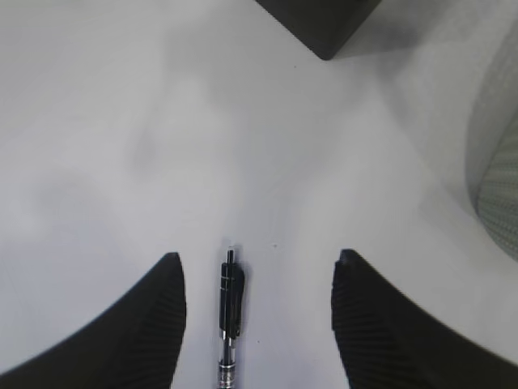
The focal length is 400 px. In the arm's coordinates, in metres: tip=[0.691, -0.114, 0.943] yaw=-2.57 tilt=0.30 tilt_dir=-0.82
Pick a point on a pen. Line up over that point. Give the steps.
Pen: at (232, 275)
Where the gripper would land: (264, 187)
Error right in the image ≈ -0.021 m
Error up in the image ≈ -0.057 m
Image right, in the arm's axes = (cos(yaw), sin(yaw)) = (cos(-2.57), sin(-2.57)) = (-0.841, -0.541)
Image up, in the arm's axes = (-sin(yaw), cos(yaw)) = (0.541, -0.841)
Move = error right · image right + error up · image up = -0.021 · (-0.841, -0.541) + (-0.057) · (0.541, -0.841) = (-0.013, 0.059) m
New position = tip + move = (0.691, -0.114) + (-0.013, 0.059) = (0.678, -0.055) m
Length of the move = √((-0.013)² + 0.059²) = 0.060 m
Lined up before moving (within 0.02 m)? 0.060 ≥ 0.02, so no
